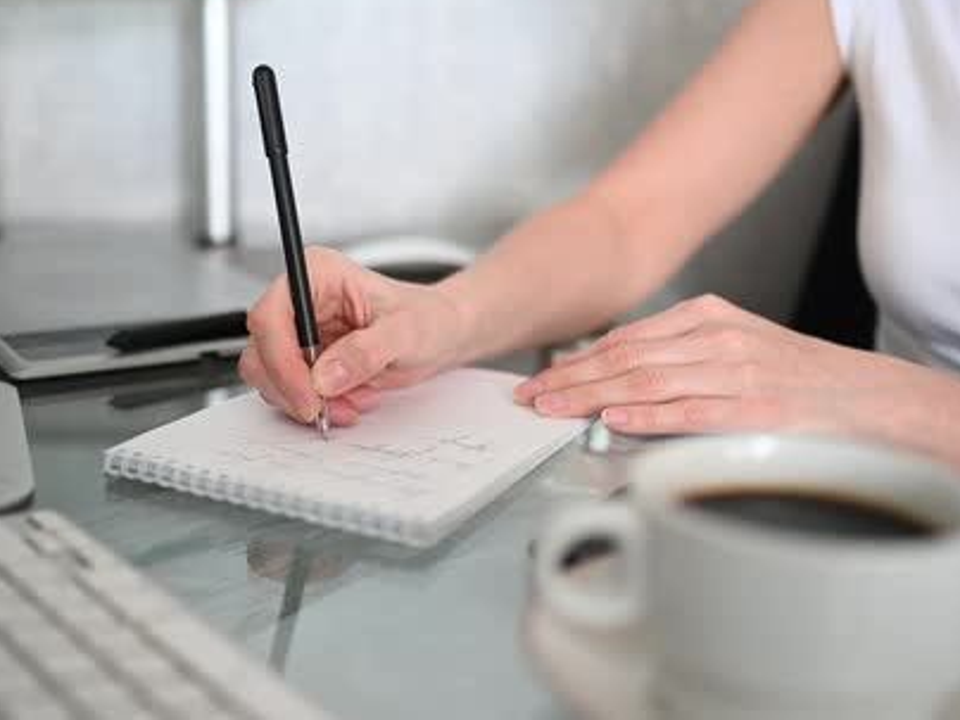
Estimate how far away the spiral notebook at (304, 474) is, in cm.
66.9
